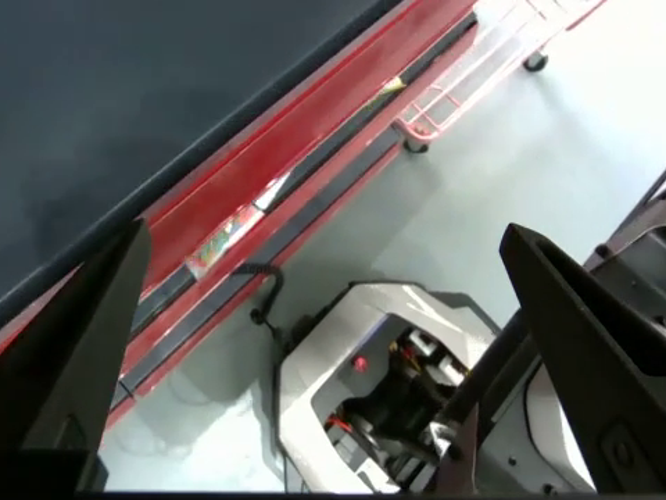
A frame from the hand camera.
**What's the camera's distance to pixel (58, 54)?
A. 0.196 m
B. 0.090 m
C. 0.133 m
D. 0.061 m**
A. 0.196 m

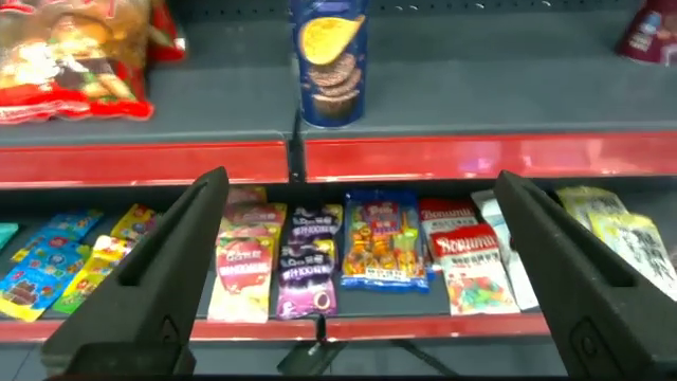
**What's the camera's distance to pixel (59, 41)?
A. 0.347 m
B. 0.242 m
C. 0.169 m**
A. 0.347 m

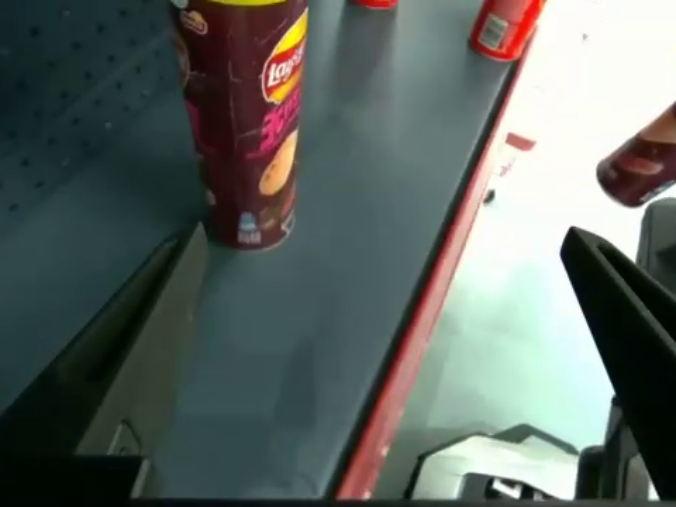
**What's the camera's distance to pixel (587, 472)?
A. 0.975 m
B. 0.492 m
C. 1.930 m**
B. 0.492 m

